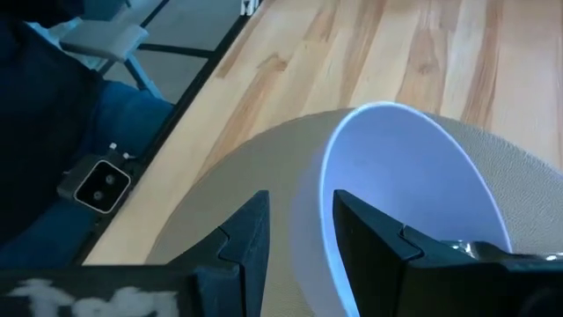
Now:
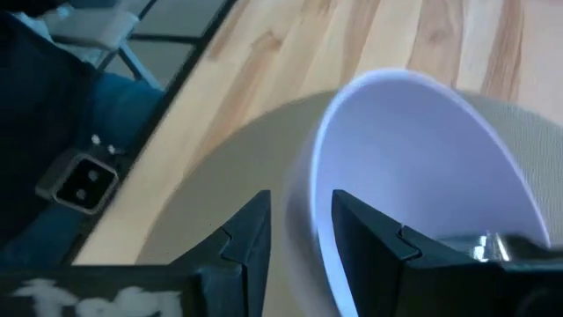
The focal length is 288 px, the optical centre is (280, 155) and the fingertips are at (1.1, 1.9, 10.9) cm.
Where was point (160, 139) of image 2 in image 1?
[170, 147]
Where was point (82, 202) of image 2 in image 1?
[98, 203]
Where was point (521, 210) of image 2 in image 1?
[488, 223]
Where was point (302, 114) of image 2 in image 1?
[303, 132]
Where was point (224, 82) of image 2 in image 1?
[232, 98]
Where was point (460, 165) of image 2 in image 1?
[440, 182]
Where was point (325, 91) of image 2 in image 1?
[324, 111]
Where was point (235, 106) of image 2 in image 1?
[241, 122]
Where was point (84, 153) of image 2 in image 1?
[101, 158]
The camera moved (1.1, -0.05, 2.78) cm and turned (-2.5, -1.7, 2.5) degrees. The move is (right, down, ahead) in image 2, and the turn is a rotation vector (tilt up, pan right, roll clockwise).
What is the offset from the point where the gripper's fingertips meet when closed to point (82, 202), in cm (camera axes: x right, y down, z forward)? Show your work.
Match in image 1: (98, 203)
Lens distortion: small
With the camera's turn undone = (98, 203) rotated by (2.5, 1.7, -2.5) degrees = (113, 197)
Disparity in x = 113 - 82 = 31 px
Pixels from centre = 113 - 280 = -167 px
Depth = (focal length * move right - pixels from centre * move ahead) / disparity = (288 * 1.1 - (-167) * 2.78) / 31 = (316.8 - (-464.26)) / 31 = 781.06 / 31 = 25.2 cm
Right of the camera: about -17.6 cm
Down from the camera: about 4.1 cm
Offset = (right, down, depth) - fingertips = (-17.6, 4.1, 25.2) - (1.1, 1.9, 10.9) = (-18.7, 2.2, 14.3) cm
Would the fingertips close on that exact spot? no
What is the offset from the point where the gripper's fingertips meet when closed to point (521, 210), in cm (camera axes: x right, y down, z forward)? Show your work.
Match in image 1: (488, 223)
Lens distortion: small
With the camera's turn undone = (488, 223) rotated by (2.5, 1.7, -2.5) degrees = (502, 202)
Disparity in x = 502 - 521 = -19 px
Pixels from centre = 502 - 280 = 222 px
Depth = (focal length * move right - pixels from centre * move ahead) / disparity = (288 * 1.1 - 222 * 2.78) / (-19) = (316.8 - 617.16) / (-19) = -300.36 / (-19) = 15.8 cm
Right of the camera: about 13.5 cm
Down from the camera: about 3.0 cm
Offset = (right, down, depth) - fingertips = (13.5, 3.0, 15.8) - (1.1, 1.9, 10.9) = (12.4, 1.1, 4.9) cm
Would the fingertips close on that exact spot? no
